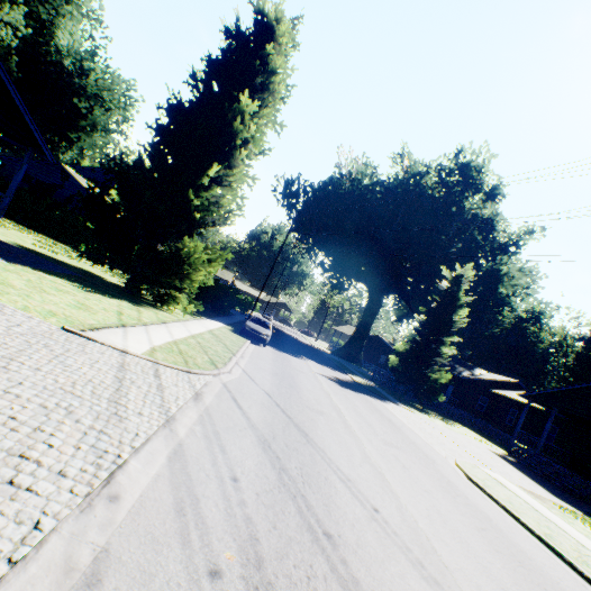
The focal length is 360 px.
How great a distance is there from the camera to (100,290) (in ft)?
52.9

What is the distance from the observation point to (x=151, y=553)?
3.03 meters

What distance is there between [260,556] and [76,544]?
5.66 ft

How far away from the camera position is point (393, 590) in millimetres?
3981

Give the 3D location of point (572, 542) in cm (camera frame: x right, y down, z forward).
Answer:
(744, 663, 917)

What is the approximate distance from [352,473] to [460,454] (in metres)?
10.9

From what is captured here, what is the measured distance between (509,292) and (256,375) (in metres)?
51.3

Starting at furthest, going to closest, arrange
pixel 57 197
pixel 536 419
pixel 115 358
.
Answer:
1. pixel 57 197
2. pixel 536 419
3. pixel 115 358

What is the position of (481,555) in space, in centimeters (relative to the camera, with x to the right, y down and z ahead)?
(326, 456, 601)

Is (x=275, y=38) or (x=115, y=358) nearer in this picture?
(x=115, y=358)

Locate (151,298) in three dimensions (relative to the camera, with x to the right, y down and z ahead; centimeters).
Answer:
(-863, 23, 2182)

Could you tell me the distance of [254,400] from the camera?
9378 millimetres

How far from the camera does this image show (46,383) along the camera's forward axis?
16.9 feet

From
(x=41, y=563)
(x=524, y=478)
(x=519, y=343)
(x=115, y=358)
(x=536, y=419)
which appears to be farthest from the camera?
(x=519, y=343)

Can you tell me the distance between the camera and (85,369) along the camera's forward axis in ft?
20.8

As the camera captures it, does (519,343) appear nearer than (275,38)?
No

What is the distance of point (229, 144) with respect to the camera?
19120 mm

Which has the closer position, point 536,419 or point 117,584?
point 117,584

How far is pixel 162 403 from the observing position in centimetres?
636

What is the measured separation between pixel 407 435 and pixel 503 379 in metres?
30.7

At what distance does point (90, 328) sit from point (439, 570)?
8.71 meters

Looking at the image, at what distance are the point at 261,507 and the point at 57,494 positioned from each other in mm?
2319

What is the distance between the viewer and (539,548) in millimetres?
7822
